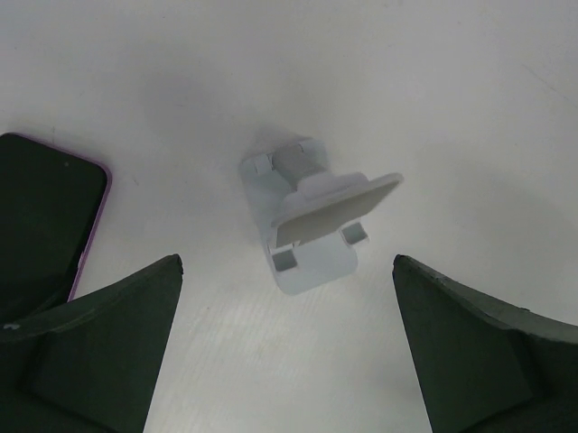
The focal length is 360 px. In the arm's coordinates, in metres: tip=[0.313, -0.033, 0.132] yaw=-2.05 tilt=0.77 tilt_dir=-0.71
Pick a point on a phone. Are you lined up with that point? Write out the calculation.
Phone: at (55, 189)
Spot straight below the gripper: (256, 223)
Offset right in the image ≈ -0.130 m
Offset up in the image ≈ 0.027 m
Image right, in the arm's axes = (cos(yaw), sin(yaw)) = (cos(-2.05), sin(-2.05)) = (-0.461, -0.887)
Image up, in the arm's axes = (-sin(yaw), cos(yaw)) = (0.887, -0.461)
Move = offset right × image right + offset up × image up = -0.130 × (-0.461, -0.887) + 0.027 × (0.887, -0.461) = (0.084, 0.103) m
Goal = tip + move = (0.313, -0.033) + (0.084, 0.103) = (0.397, 0.070) m
Distance to move = √(0.084² + 0.103²) = 0.133 m
Lined up (within 0.02 m)? 0.133 ≥ 0.02, so no
